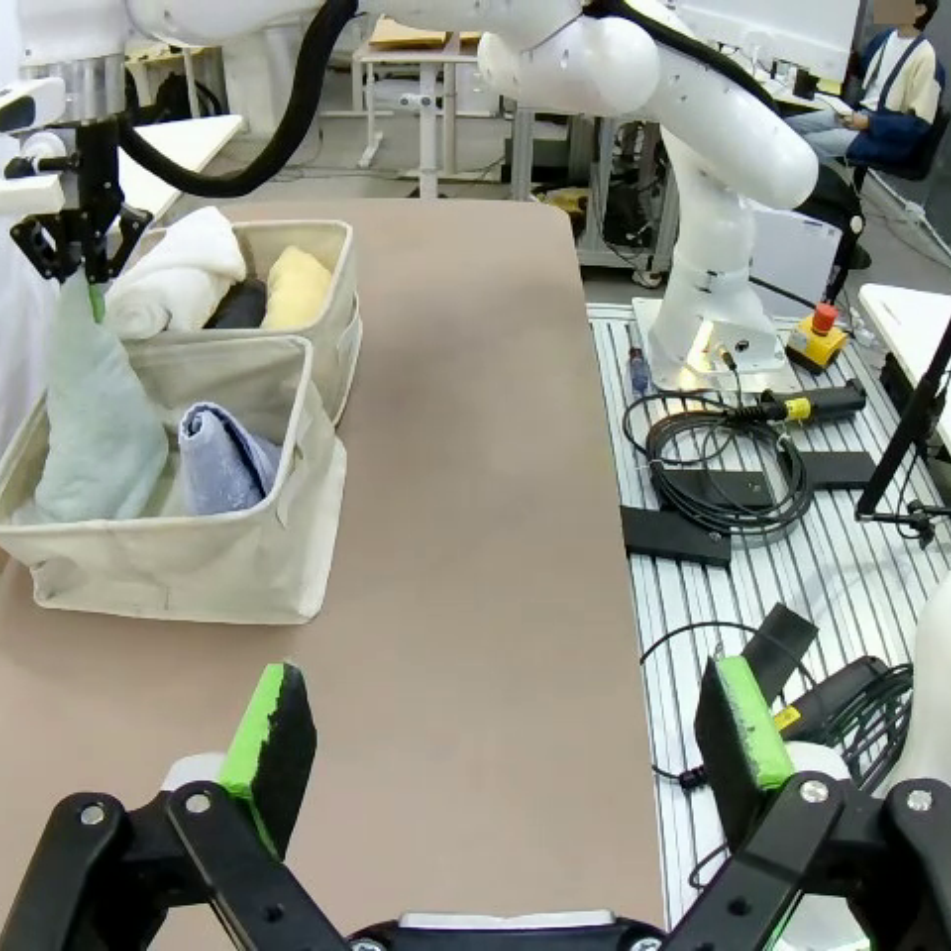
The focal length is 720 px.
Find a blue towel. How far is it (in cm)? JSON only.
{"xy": [226, 464], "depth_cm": 46.5}
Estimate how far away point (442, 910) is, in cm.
42.4
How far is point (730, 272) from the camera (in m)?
0.943
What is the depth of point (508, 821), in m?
0.471
